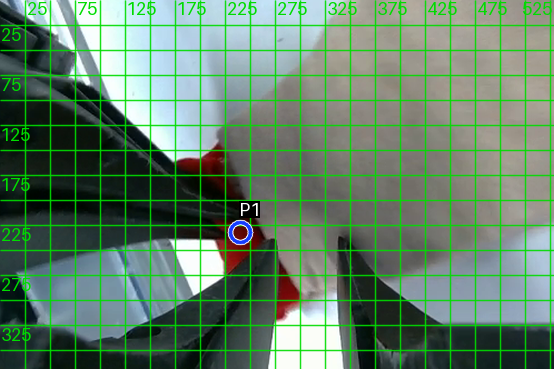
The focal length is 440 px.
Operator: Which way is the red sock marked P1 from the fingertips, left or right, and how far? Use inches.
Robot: Left: 1.1 in
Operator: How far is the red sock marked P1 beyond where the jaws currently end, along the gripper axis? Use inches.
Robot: 1.0 in
